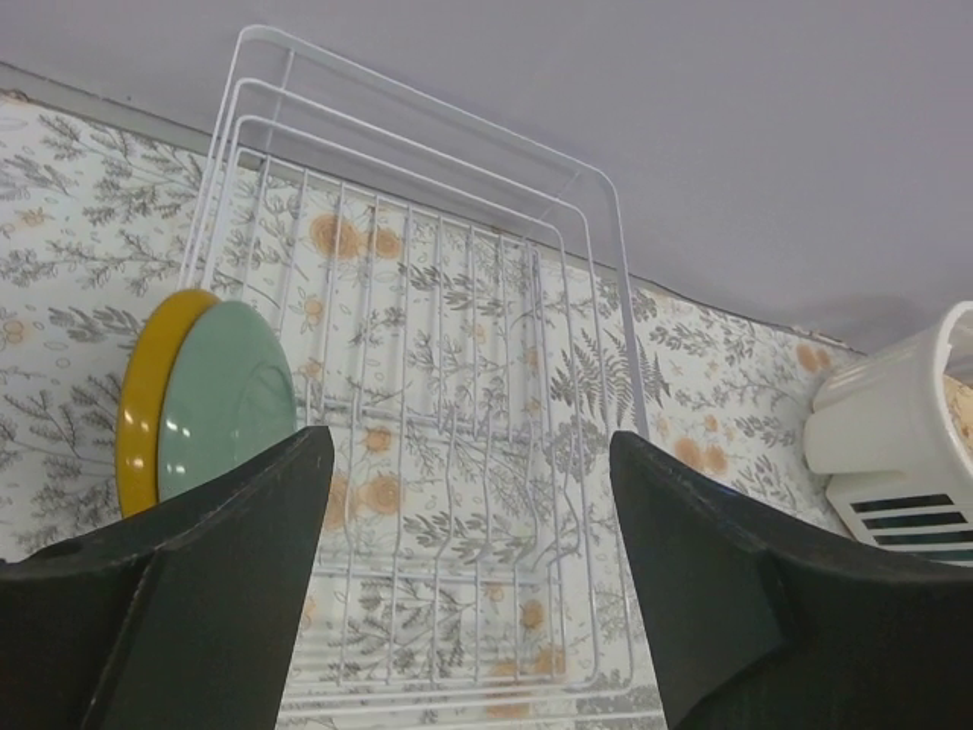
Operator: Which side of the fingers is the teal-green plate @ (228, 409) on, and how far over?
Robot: That's 11.5 centimeters left.
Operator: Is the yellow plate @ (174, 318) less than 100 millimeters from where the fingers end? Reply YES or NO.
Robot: NO
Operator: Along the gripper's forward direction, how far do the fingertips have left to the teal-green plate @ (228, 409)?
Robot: About 8.3 centimeters.
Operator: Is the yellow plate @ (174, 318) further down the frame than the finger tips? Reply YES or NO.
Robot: NO.
